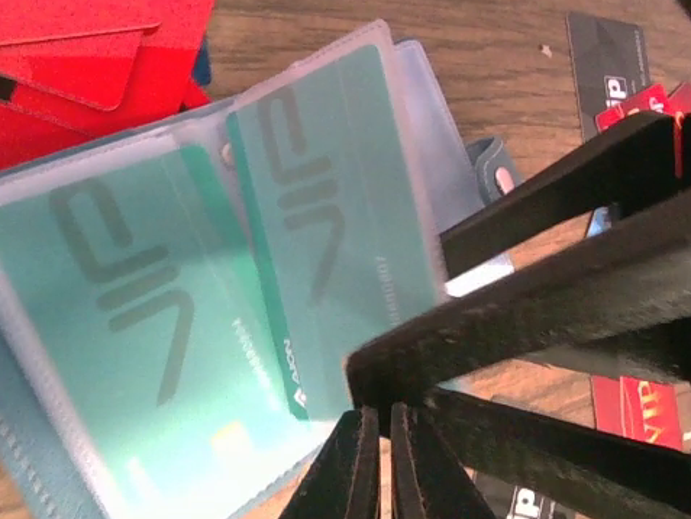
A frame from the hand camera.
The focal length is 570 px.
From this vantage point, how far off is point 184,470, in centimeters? 14.4
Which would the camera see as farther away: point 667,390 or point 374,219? point 667,390
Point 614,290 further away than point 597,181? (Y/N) N
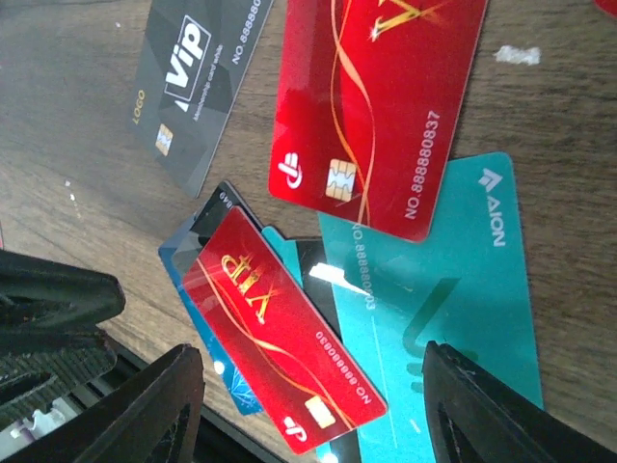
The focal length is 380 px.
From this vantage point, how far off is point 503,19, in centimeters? 7.9
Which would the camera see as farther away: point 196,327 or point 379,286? point 196,327
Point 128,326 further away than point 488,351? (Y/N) Y
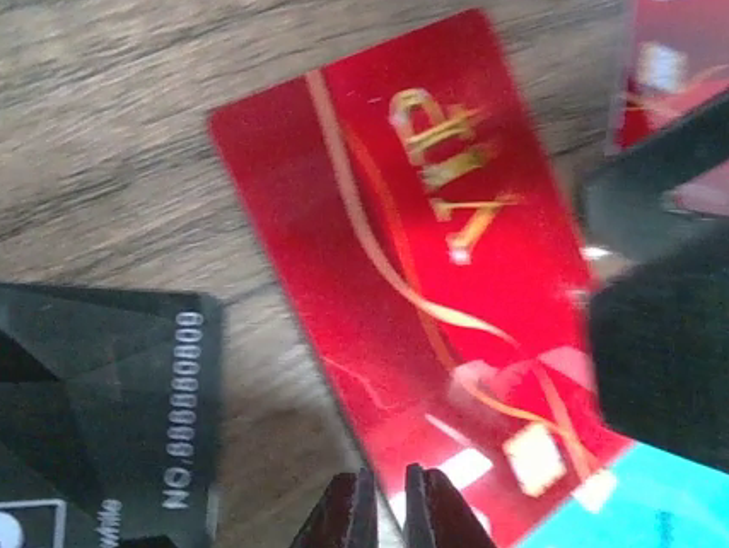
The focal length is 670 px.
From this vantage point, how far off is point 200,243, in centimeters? 9.4
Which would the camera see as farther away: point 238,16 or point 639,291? point 238,16
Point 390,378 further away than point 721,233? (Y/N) Y
